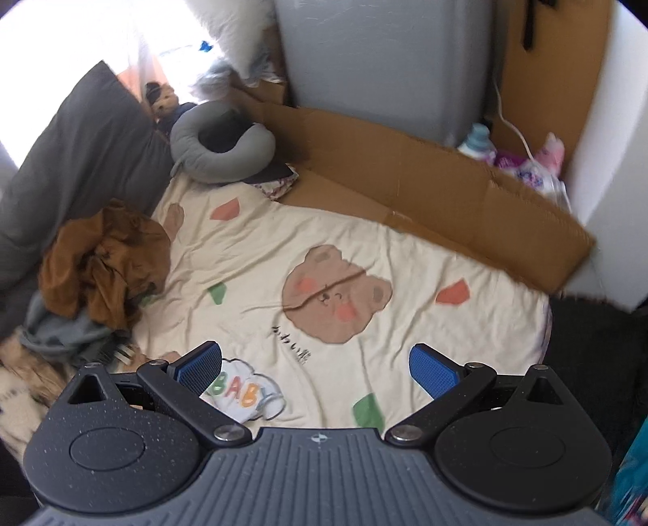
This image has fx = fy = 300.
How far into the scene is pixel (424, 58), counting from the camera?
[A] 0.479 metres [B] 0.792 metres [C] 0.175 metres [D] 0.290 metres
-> A
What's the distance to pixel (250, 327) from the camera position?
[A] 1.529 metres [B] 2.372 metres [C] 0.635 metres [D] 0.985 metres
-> C
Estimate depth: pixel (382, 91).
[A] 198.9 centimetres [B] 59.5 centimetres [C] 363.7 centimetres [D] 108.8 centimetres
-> B
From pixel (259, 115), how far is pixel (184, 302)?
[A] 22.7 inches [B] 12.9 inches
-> A
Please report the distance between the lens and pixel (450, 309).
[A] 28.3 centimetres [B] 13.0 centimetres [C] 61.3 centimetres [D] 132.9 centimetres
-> C
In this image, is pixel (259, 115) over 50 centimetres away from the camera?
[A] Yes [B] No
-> A
